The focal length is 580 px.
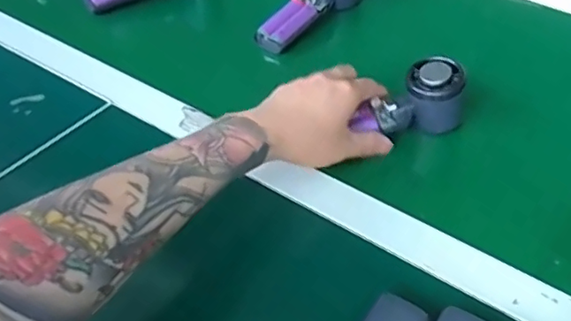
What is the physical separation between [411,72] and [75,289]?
0.339m

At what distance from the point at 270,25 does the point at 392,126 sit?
0.692 ft

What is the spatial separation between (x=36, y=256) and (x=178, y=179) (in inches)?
3.81

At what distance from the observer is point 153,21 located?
0.772m

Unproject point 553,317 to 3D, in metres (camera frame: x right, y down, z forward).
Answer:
(0.196, 0.114, 0.394)

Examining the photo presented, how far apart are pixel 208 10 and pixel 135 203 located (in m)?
0.468

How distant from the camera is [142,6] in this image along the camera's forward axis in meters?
0.754

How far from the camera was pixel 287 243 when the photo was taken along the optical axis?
547mm

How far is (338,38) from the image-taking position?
73.7 centimetres

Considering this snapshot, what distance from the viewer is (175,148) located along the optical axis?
0.405 m

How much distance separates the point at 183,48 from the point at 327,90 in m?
0.367

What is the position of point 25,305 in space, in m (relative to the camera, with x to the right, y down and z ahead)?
(-0.125, 0.072, 0.315)

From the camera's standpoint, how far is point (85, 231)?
338 mm

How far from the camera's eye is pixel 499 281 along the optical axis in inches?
16.62

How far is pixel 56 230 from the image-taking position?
1.089 ft

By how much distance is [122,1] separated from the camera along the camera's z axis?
2.419ft

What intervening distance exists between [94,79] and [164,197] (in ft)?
2.666

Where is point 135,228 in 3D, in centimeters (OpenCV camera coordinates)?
(-8.4, 4.0, 36.2)
